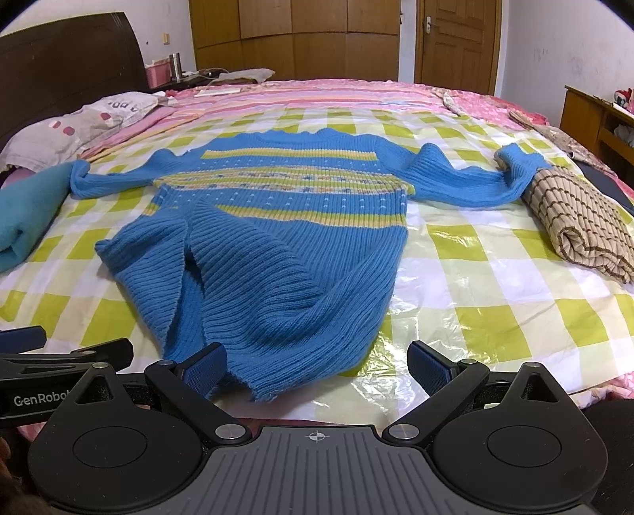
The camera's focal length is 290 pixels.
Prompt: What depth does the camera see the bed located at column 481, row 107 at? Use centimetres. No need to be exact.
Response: 84

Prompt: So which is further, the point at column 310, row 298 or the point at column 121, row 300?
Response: point at column 121, row 300

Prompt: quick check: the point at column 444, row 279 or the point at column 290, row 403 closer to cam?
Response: point at column 290, row 403

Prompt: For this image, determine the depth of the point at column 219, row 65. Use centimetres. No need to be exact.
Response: 189

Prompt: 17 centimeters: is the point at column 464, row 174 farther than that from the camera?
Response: yes

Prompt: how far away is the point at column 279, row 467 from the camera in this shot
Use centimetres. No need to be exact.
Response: 4

